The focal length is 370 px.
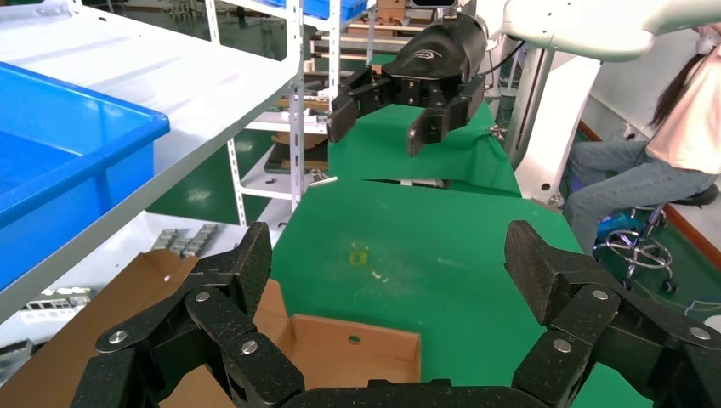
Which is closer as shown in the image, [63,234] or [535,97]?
[63,234]

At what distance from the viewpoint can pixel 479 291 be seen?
62.0 centimetres

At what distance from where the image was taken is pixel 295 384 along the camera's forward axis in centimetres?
7.5

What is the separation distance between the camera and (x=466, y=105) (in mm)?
324

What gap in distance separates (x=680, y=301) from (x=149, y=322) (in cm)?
236.2

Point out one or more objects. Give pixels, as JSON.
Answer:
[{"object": "seated person", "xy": [671, 144]}]

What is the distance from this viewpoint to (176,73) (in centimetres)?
61.5

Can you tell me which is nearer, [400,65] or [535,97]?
[400,65]

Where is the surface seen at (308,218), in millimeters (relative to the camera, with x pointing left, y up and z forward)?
(111, -21, 771)

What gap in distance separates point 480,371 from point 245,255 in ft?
1.549

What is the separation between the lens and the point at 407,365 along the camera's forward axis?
498 mm

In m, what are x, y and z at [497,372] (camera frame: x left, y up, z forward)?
(-0.186, -0.224, 0.500)

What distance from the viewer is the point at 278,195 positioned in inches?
65.05

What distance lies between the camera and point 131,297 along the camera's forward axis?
415 mm

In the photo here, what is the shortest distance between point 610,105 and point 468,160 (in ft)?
7.619

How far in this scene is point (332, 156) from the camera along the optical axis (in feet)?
4.580

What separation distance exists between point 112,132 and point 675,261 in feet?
8.538

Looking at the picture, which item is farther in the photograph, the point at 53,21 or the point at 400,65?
the point at 53,21
